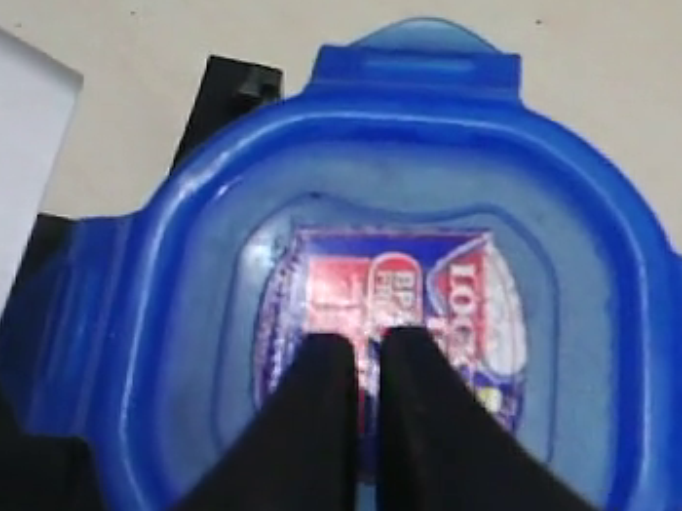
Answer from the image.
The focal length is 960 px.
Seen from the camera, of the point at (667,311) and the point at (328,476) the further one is the point at (667,311).
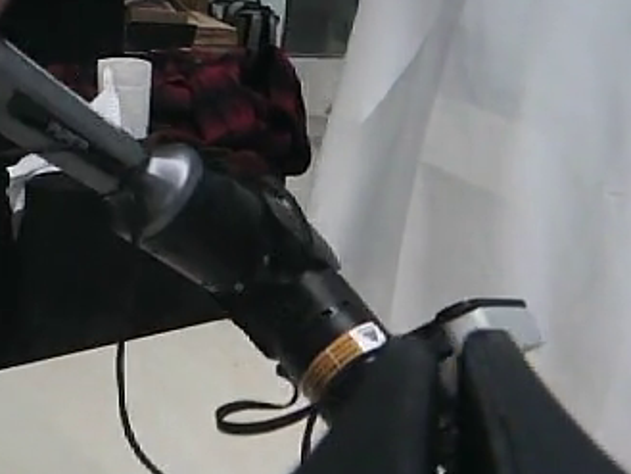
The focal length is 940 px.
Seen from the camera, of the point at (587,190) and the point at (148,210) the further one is the point at (587,190).
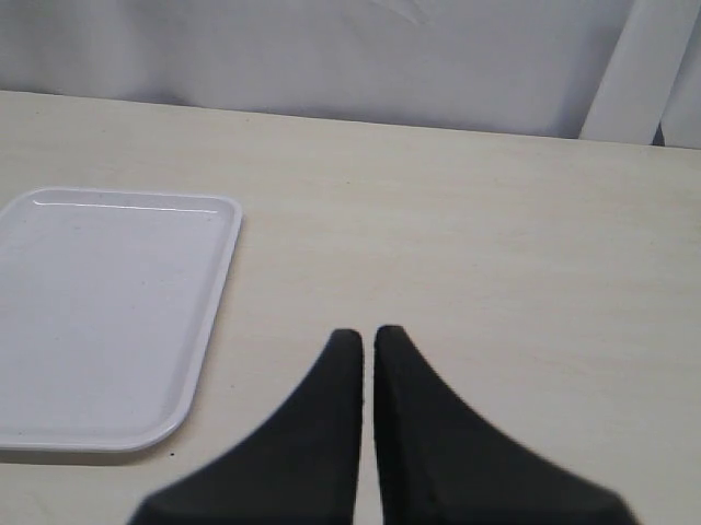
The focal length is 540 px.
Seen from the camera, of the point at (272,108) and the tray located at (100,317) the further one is the point at (272,108).
